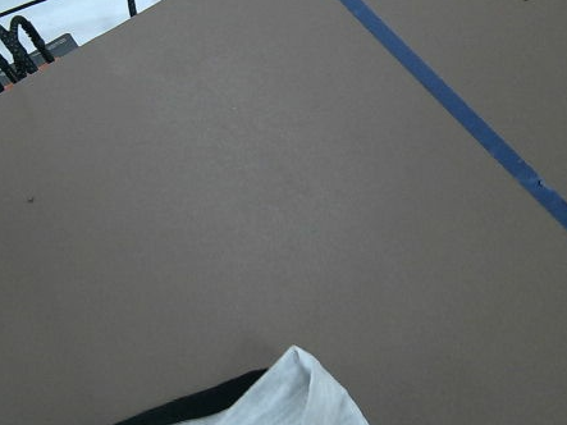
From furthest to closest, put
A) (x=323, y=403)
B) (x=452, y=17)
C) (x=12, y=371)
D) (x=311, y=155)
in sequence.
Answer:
(x=452, y=17) → (x=311, y=155) → (x=12, y=371) → (x=323, y=403)

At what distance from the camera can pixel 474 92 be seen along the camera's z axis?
1.054 ft

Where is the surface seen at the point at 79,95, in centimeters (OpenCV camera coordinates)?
(-12.0, -6.9, 34.3)

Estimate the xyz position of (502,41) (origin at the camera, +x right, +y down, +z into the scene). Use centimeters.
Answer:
(11.9, -9.3, 33.4)

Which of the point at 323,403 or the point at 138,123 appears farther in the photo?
the point at 138,123

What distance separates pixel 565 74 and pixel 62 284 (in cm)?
28.1

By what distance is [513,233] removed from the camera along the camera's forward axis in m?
0.286

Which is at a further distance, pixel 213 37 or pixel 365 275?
pixel 213 37

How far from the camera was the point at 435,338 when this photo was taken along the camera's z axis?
0.879ft

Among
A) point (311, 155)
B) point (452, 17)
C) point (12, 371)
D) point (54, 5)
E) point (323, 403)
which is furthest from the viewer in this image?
point (54, 5)

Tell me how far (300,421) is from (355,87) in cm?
18.1

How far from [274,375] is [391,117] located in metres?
0.152

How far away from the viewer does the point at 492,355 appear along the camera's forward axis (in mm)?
263

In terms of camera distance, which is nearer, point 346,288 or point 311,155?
point 346,288

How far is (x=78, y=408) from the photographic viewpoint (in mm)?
264

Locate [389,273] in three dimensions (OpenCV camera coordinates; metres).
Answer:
(0.050, 0.029, 0.282)

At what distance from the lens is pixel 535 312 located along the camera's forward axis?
0.885 ft

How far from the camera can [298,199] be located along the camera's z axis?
30.2 cm

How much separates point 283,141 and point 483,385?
0.153 metres

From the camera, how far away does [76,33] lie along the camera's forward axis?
501 millimetres

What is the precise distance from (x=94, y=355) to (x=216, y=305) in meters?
0.063

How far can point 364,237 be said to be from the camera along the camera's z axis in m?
0.291
